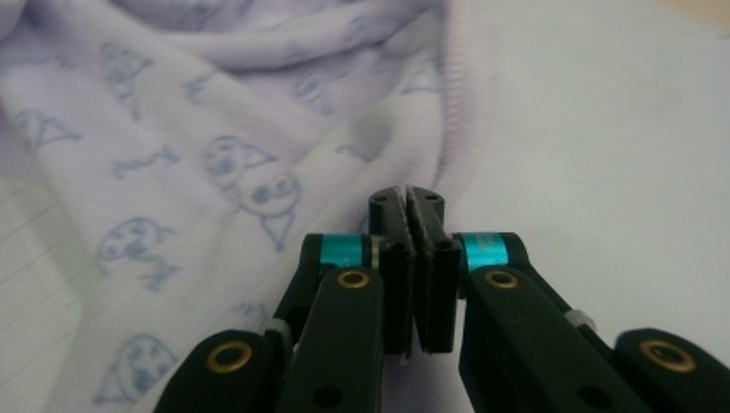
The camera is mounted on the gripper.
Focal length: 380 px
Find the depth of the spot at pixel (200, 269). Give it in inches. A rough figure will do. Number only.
5
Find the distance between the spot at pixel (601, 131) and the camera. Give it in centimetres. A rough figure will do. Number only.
16
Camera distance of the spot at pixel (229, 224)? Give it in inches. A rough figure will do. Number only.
5
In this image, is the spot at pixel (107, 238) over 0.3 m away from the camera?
No
